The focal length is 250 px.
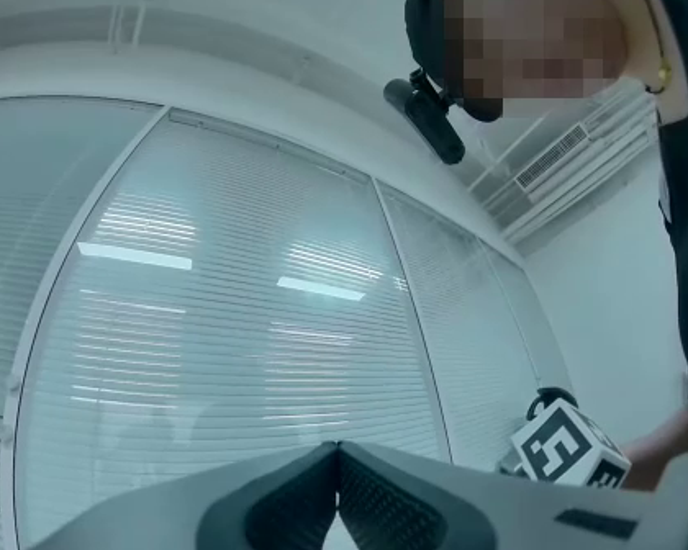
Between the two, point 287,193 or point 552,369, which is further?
point 552,369

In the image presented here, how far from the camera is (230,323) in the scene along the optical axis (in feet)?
1.837

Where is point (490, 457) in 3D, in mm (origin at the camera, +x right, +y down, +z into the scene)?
(613, 715, 753)

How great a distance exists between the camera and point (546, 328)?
2.089 meters

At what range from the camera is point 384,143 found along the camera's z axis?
79.73 inches

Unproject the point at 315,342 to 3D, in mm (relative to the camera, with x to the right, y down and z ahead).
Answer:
(-79, 186, 656)

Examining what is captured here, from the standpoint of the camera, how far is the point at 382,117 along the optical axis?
7.306ft

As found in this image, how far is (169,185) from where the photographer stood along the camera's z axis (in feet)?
2.268

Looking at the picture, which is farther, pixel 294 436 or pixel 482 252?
pixel 482 252

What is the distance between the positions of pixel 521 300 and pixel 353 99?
2.327 metres

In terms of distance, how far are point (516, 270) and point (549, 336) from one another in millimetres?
762

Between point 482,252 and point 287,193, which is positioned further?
point 482,252

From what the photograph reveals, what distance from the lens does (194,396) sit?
422 millimetres

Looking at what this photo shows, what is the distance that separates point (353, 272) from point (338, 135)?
115.2 cm

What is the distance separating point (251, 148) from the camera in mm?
1054

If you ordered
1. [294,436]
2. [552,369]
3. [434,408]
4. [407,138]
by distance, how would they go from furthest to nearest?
1. [407,138]
2. [552,369]
3. [434,408]
4. [294,436]

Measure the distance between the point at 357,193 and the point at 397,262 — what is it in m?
0.443

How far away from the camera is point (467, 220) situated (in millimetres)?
2110

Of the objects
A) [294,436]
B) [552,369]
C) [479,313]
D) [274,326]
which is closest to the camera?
[294,436]

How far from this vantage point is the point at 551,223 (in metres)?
2.655

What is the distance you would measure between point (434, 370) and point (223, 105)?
158.1 centimetres

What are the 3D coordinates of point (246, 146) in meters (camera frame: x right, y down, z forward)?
(-0.429, -0.594, 1.043)

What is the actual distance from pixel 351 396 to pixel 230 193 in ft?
2.529
